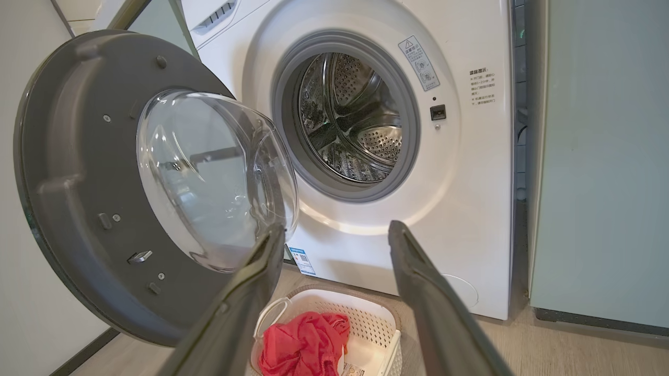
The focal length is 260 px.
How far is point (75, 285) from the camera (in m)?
0.218
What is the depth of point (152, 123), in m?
0.325
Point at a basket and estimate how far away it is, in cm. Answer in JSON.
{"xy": [375, 354], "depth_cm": 57.1}
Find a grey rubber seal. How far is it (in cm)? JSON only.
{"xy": [333, 40], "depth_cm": 42.6}
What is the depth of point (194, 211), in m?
0.348
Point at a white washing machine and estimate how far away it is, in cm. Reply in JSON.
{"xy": [416, 114], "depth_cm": 42.3}
